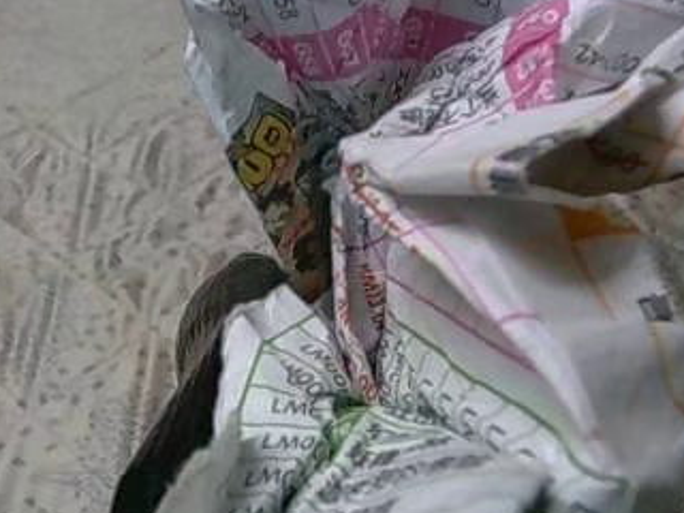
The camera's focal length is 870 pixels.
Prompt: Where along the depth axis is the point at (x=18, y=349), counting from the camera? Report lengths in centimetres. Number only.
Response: 56.9

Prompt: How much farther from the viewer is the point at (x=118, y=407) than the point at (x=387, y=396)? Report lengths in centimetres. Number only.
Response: 45.4

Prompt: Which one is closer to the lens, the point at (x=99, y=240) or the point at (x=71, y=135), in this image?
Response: point at (x=99, y=240)

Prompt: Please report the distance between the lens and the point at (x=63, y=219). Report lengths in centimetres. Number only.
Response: 66.4

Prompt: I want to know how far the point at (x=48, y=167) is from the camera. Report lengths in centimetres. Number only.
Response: 71.3

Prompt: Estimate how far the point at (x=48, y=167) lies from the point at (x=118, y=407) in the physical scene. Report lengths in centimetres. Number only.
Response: 27.1

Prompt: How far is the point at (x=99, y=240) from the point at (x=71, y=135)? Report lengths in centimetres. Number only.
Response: 14.9

